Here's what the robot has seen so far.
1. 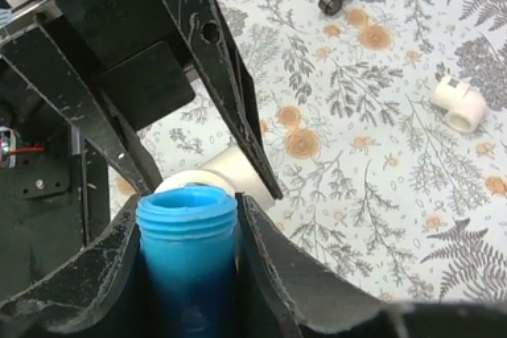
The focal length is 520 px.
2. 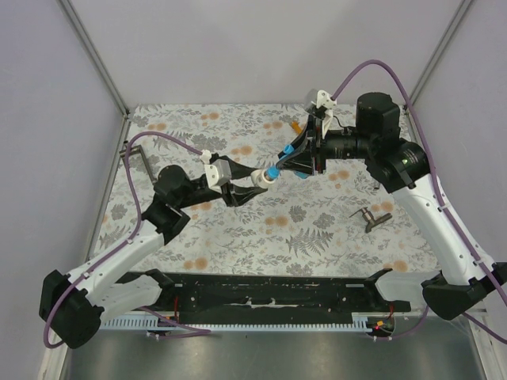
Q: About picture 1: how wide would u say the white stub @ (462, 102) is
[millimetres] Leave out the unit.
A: 40
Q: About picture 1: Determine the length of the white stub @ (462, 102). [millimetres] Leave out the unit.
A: 62
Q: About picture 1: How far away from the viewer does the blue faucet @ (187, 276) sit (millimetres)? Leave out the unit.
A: 106
